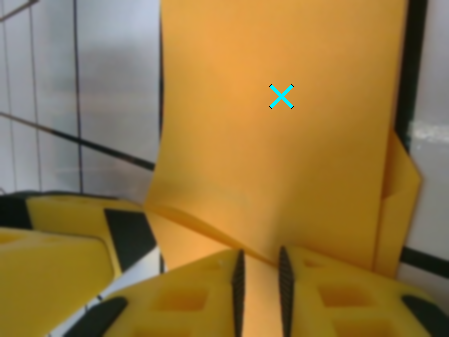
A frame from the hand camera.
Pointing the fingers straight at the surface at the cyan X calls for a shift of 5 mm to the right and 44 mm up.
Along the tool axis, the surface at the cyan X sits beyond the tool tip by 21 mm.
